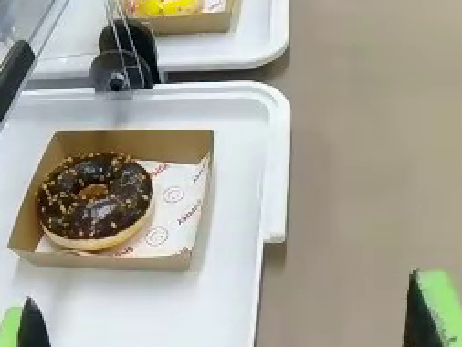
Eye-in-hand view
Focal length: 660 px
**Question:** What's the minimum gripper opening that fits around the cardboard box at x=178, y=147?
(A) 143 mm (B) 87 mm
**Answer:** (A) 143 mm

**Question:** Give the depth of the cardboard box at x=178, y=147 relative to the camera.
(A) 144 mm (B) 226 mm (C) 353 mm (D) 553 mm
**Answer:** (D) 553 mm

